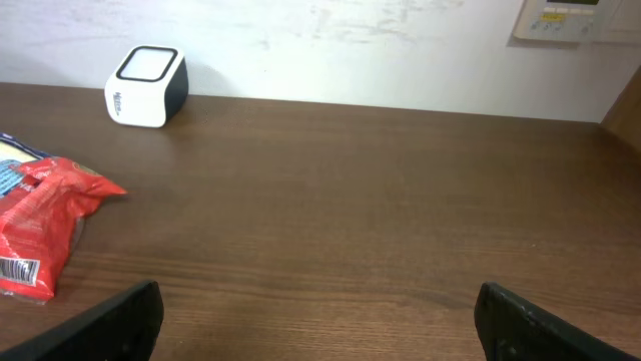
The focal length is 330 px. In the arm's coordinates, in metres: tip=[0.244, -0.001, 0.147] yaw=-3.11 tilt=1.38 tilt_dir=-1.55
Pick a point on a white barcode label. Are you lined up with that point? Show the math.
White barcode label: pixel (18, 270)
Going straight down, the gripper lands: below the picture
Error right in the picture: about -0.224 m
Error up in the picture: about 0.103 m
Picture right, in the arm's axes = (cos(yaw), sin(yaw)) = (cos(-3.11), sin(-3.11)) = (-1.000, -0.032)
Picture up, in the arm's axes = (-sin(yaw), cos(yaw)) = (0.032, -1.000)
Move = error right * picture right + error up * picture up = -0.224 * (-1.000, -0.032) + 0.103 * (0.032, -1.000) = (0.227, -0.096) m
Target = tip + move = (0.244, -0.001) + (0.227, -0.096) = (0.471, -0.097) m
Distance to move = sqrt(0.227^2 + (-0.096)^2) = 0.246 m
Lined up (within 0.02 m)? 0.246 >= 0.02, so no
